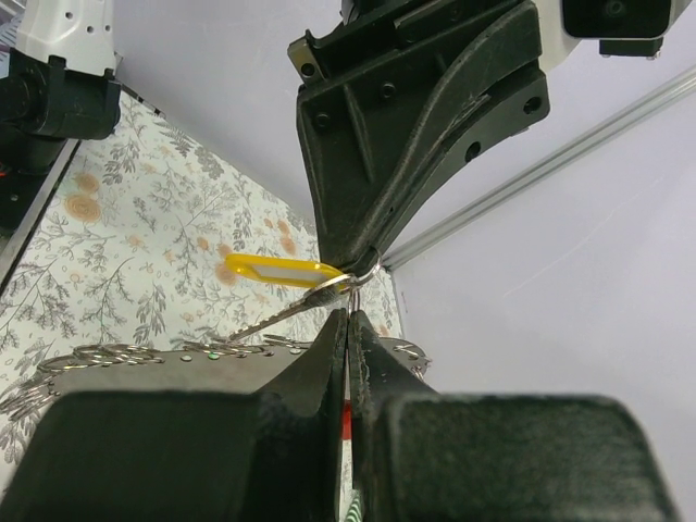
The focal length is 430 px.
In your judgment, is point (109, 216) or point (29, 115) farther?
point (109, 216)

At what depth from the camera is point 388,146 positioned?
163 millimetres

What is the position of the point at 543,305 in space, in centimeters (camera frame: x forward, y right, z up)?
(80.9, 36.6, -7.5)

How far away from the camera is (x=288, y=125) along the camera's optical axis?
0.799 metres

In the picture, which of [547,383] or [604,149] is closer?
[547,383]

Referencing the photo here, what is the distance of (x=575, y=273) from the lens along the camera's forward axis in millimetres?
793

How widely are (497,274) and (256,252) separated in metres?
0.512

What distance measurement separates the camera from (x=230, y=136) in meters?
0.795

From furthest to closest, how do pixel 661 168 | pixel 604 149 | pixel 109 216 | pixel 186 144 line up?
pixel 604 149, pixel 661 168, pixel 186 144, pixel 109 216

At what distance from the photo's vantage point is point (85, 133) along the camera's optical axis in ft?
1.359

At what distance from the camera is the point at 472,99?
6.52 inches

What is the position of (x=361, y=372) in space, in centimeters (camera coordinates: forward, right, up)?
(9.2, 0.2, -2.3)

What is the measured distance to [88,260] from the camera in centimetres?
47.0

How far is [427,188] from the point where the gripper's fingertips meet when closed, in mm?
60

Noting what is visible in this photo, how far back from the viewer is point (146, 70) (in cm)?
69.5

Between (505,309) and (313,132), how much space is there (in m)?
0.767

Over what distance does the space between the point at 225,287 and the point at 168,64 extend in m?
0.389

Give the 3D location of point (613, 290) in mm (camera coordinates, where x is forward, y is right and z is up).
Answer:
(735, 457, -43)

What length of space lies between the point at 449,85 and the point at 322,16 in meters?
0.606

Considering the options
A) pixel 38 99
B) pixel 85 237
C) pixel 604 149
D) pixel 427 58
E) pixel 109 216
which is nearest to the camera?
pixel 427 58

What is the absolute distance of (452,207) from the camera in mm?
1010

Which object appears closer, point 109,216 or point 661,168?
point 109,216

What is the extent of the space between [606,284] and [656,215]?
148mm

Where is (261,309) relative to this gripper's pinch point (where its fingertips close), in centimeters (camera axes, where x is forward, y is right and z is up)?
(49.9, -13.6, -4.7)

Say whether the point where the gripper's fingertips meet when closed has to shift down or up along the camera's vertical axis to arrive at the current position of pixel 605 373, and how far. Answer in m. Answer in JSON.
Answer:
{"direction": "down", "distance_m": 0.157}

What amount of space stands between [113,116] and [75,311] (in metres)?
0.201

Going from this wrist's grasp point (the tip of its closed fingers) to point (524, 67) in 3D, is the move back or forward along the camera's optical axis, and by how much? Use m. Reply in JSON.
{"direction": "forward", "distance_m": 0.025}
